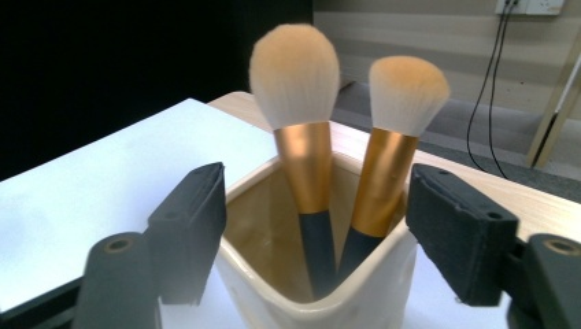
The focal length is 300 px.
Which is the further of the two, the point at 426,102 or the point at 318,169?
the point at 318,169

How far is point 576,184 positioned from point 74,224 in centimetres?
150.2

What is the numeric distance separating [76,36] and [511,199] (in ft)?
2.720

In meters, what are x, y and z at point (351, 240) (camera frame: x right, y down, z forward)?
(0.028, 0.035, 0.136)

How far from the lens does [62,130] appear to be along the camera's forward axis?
68.0cm

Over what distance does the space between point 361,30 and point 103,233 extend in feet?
4.538

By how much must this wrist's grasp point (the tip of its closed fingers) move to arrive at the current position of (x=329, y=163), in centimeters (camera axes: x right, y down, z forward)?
(1.1, -0.6, 3.9)

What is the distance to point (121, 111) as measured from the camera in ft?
2.499

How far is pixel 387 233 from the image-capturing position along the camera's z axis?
0.132 metres

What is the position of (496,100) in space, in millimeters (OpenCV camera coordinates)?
(805, -245, 1150)

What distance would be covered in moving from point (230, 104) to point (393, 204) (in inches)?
18.36

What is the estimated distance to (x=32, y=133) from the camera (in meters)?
0.642

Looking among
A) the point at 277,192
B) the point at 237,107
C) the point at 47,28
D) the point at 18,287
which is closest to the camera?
the point at 277,192

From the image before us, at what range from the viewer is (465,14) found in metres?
1.069

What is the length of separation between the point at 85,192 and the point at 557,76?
4.424 ft

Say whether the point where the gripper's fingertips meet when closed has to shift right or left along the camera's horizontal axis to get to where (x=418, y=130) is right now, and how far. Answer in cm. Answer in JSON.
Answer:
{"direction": "right", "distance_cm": 4.3}

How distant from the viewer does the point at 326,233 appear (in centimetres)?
15.3

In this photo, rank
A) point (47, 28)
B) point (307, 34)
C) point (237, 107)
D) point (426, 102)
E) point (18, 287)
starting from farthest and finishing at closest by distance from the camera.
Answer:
point (47, 28), point (237, 107), point (18, 287), point (307, 34), point (426, 102)

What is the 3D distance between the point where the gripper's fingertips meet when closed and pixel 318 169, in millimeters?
36

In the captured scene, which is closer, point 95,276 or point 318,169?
point 95,276

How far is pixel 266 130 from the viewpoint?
17.72 inches

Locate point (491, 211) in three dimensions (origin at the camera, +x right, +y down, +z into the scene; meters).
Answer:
(0.045, 0.011, 0.066)

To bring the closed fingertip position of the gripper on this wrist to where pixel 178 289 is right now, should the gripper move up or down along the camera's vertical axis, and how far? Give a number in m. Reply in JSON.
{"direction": "down", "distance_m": 0.023}

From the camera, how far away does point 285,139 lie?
0.150 m

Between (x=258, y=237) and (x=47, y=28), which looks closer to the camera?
(x=258, y=237)

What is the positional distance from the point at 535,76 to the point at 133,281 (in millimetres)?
1358

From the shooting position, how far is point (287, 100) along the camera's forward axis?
5.63 inches
